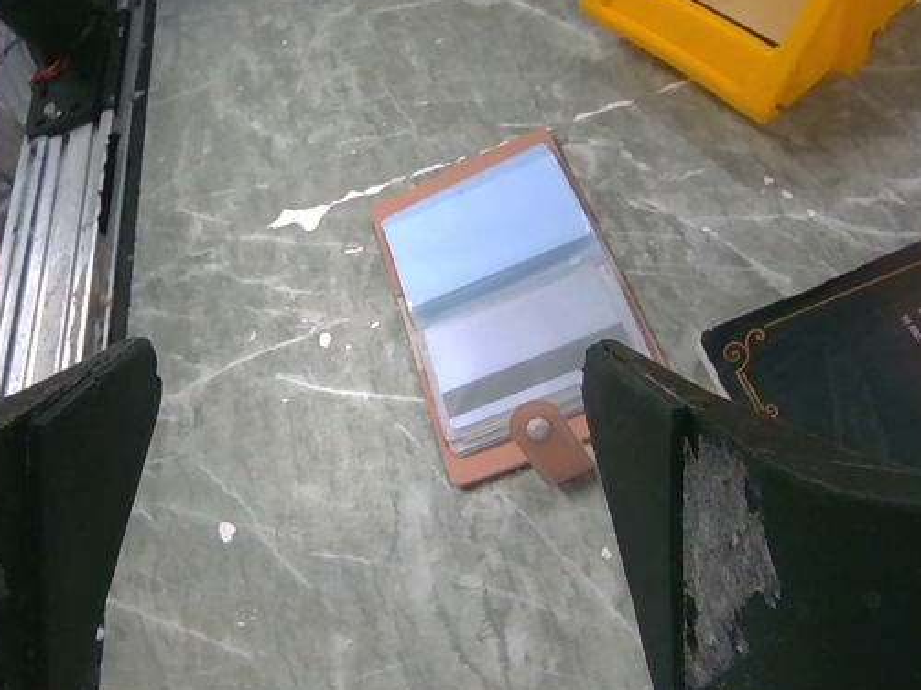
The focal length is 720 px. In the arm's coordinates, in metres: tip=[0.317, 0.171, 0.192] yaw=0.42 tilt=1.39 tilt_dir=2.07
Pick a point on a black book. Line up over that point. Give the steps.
Black book: pixel (855, 359)
Spot straight below the gripper: (558, 501)
Error right in the image ≈ 0.117 m
Error up in the image ≈ 0.040 m
Image right, in the arm's axes = (cos(yaw), sin(yaw)) = (cos(0.42), sin(0.42)) = (0.913, 0.408)
Image up, in the arm's axes = (-sin(yaw), cos(yaw)) = (-0.408, 0.913)
Move = error right × image right + error up × image up = 0.117 × (0.913, 0.408) + 0.040 × (-0.408, 0.913) = (0.091, 0.084) m
New position = tip + move = (0.317, 0.171) + (0.091, 0.084) = (0.408, 0.255) m
Length of the move = √(0.091² + 0.084²) = 0.124 m
Lined up before the move (within 0.02 m)? 0.124 ≥ 0.02, so no
